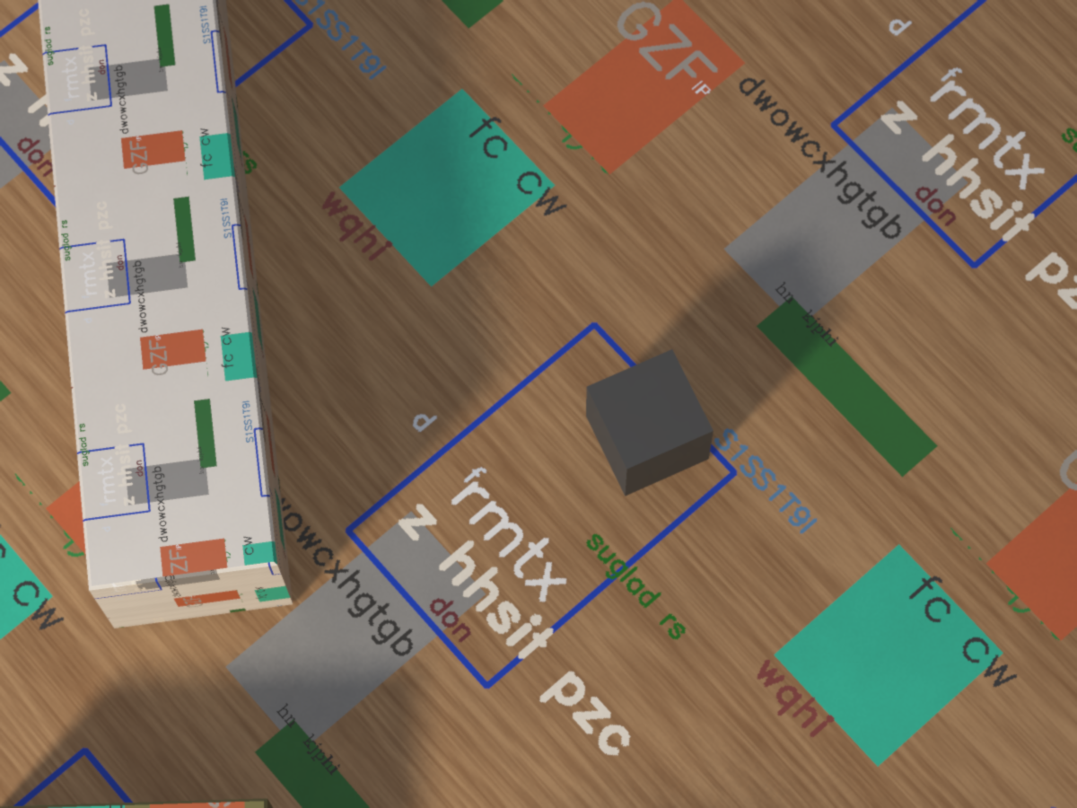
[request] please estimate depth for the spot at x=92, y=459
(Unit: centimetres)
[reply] 69.6 cm
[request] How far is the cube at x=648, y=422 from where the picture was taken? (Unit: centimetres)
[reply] 71.5 cm
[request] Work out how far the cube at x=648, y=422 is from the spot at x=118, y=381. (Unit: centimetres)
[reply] 13.8 cm
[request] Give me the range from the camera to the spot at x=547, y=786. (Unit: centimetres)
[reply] 71.1 cm
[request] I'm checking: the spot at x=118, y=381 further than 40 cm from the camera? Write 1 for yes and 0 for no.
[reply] 1
